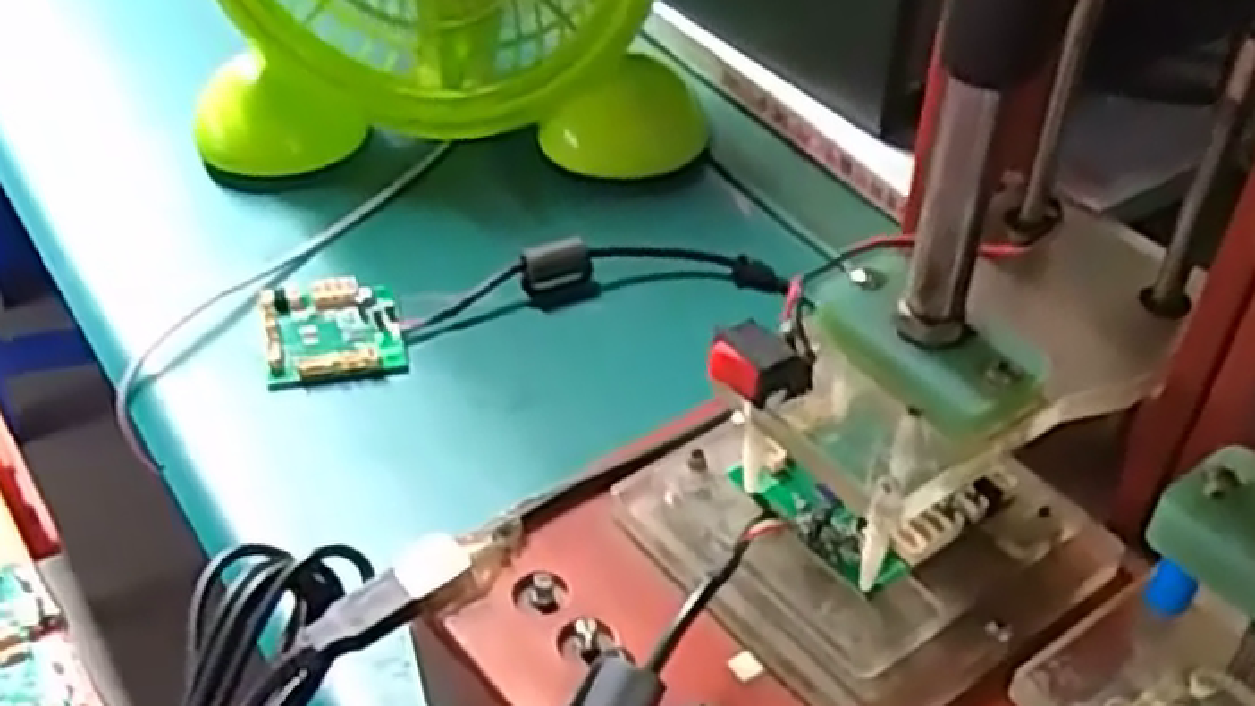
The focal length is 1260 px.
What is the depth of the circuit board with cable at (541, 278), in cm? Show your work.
Endpoints: (262, 344), (771, 264)
Actual span ≈ 23.1 cm
Span in the image = √((771 − 262)² + (344 − 264)²) = 515 px
Distance = focal length × actual span ÷ span in the image = 1260 × 23.1 ÷ 515 = 56.5 cm
